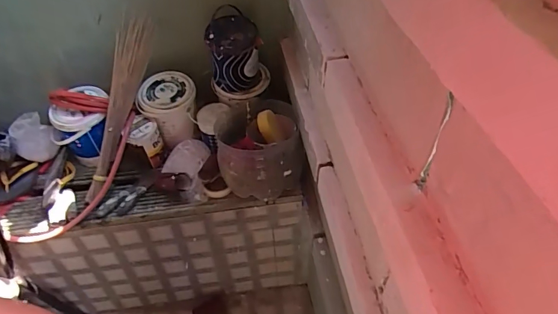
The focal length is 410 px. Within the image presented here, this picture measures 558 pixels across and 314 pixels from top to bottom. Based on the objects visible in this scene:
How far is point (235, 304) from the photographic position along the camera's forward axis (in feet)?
5.01

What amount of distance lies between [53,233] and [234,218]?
0.51m

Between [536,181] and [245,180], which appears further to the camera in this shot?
[245,180]

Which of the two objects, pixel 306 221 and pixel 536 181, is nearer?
pixel 536 181

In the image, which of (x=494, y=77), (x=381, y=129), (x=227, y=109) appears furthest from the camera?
(x=227, y=109)

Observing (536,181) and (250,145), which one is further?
(250,145)

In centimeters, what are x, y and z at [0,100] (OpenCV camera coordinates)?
(-90.0, -18.4, 128.7)

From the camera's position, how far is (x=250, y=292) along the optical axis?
154.8 centimetres

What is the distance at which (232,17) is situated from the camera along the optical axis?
1.15m

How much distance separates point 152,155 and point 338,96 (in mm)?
726

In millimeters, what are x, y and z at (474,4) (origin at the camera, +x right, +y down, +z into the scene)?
(141, -110, 304)

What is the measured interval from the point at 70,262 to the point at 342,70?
3.390 ft

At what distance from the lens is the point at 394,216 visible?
51.7 cm

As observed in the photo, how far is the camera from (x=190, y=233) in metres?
1.25

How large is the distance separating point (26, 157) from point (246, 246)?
0.75m

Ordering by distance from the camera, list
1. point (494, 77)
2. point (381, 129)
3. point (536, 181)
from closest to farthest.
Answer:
point (536, 181) < point (494, 77) < point (381, 129)

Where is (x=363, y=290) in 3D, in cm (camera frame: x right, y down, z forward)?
(14.9, 23.8, 75.1)

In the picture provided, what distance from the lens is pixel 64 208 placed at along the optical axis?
3.787ft

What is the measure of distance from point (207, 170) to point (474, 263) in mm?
859

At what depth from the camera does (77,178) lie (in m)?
1.28

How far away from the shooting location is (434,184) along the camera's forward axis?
48.6 cm

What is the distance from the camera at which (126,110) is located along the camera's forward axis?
118.8 centimetres

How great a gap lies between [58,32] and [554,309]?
1.36 m
